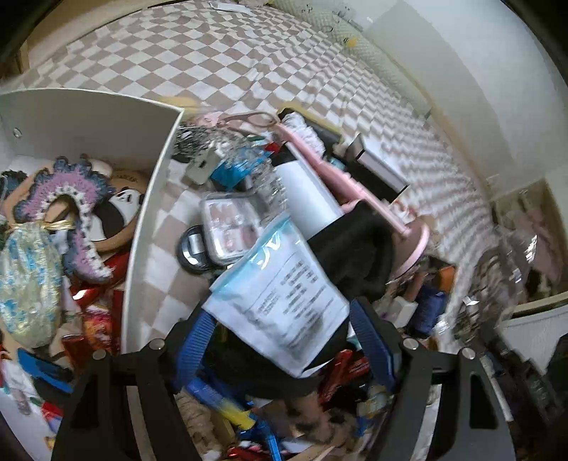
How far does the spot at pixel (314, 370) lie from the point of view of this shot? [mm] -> Depth: 163 millimeters.
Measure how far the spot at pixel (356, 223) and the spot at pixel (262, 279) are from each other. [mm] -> About 111 millimeters, straight-line.
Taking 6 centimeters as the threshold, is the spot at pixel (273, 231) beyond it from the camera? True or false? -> True.
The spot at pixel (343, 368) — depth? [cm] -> Close to 19.2 centimeters.
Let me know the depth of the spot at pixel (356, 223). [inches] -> It's roughly 7.3 inches from the lens.
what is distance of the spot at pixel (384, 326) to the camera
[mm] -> Its depth is about 81 millimeters.
